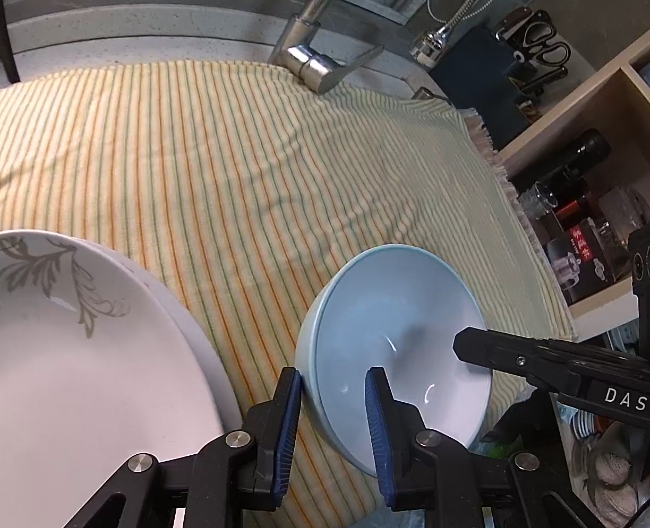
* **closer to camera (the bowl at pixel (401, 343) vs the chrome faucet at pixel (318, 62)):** the bowl
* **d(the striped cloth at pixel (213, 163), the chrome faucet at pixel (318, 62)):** 18 centimeters
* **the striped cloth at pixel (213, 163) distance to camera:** 23 centimeters
